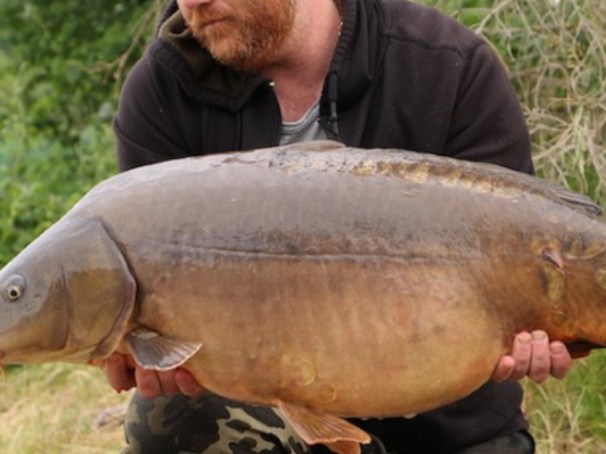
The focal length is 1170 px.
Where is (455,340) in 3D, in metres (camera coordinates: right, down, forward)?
(0.23, 0.17, 1.76)

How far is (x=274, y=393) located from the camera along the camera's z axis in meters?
1.75

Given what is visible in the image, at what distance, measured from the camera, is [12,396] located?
15.3 ft

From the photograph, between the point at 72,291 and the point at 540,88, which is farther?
the point at 540,88

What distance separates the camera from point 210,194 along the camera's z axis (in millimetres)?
1774

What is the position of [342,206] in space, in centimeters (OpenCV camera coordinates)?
(6, -3, 176)

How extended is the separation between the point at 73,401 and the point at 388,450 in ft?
7.22

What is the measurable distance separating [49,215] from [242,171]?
149 inches

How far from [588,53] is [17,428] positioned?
2.28m

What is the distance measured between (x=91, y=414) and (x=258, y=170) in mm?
2413

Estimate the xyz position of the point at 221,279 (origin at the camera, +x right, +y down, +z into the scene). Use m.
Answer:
(-0.12, 0.08, 1.73)

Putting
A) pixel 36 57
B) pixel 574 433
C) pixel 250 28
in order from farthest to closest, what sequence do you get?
pixel 36 57 > pixel 574 433 > pixel 250 28

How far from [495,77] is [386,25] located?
243mm

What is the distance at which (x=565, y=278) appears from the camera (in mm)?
1769

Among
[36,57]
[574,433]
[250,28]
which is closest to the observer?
[250,28]

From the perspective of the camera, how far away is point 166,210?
1.76m

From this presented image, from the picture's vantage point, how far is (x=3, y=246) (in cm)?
537

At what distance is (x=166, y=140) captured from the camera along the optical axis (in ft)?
7.74

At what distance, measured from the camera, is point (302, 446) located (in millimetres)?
2250

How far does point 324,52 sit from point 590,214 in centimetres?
75

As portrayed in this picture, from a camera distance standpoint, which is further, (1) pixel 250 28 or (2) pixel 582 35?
(2) pixel 582 35

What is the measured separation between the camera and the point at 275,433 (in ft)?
7.26

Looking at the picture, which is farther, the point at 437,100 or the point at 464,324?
the point at 437,100
